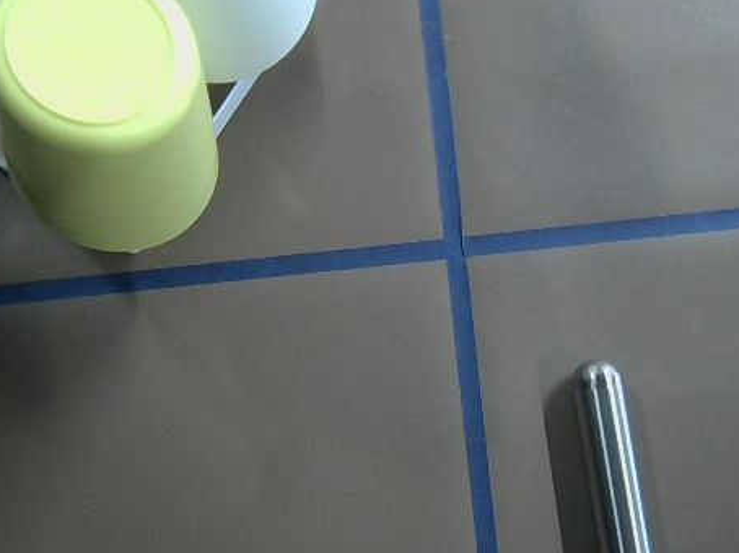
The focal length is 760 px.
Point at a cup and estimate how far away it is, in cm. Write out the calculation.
Pixel: (95, 75)
Edges: (1, 137), (205, 93)
Apparent size = sqrt((205 - 1)^2 + (137 - 93)^2) = 209 px
True size: about 6.0 cm
Distance from the camera = focal length * true size / apparent size = 760 * 6.0 / 209 = 21.8 cm
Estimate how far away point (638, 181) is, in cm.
36.2
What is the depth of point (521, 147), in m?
0.362
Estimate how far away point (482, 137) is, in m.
0.362
